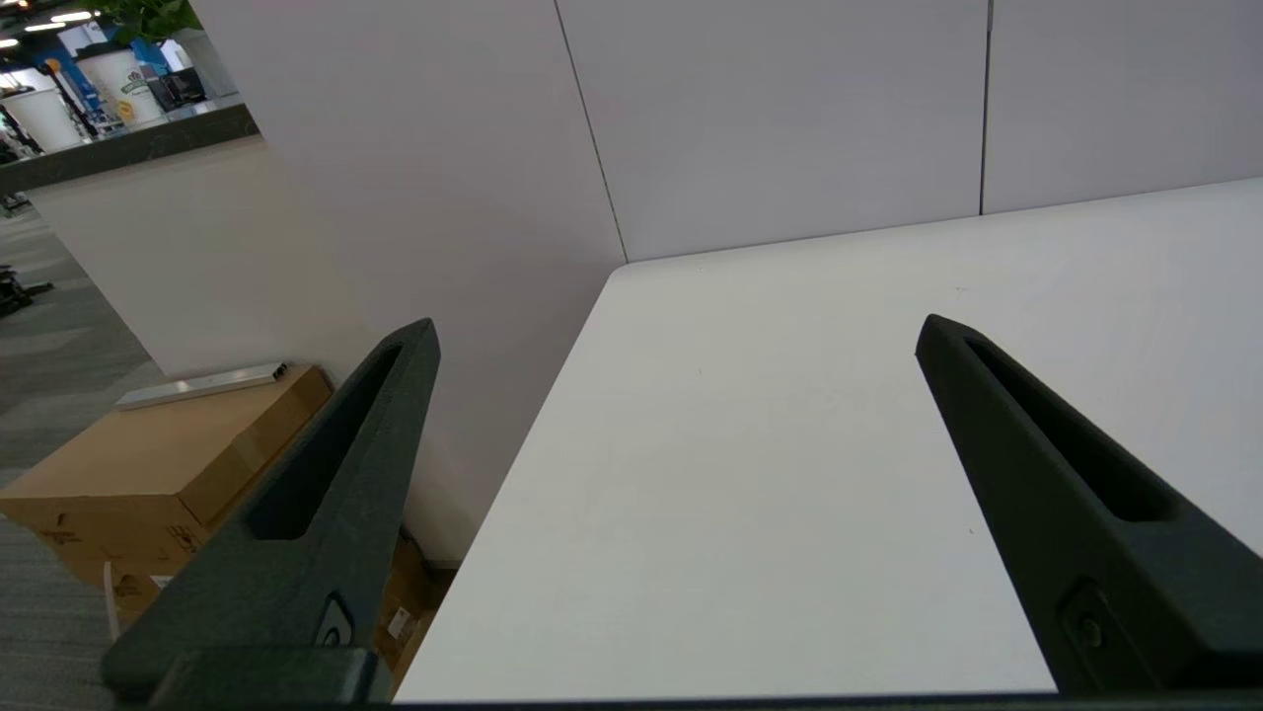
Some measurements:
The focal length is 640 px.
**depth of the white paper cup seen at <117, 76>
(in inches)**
43 inches

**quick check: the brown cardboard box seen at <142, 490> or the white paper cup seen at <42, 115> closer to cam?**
The brown cardboard box

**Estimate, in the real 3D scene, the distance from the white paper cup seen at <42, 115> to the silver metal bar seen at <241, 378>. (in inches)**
21 inches

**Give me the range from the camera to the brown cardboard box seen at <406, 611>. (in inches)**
53 inches

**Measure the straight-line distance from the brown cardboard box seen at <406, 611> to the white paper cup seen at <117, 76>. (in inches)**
45 inches

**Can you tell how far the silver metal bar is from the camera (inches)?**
43 inches

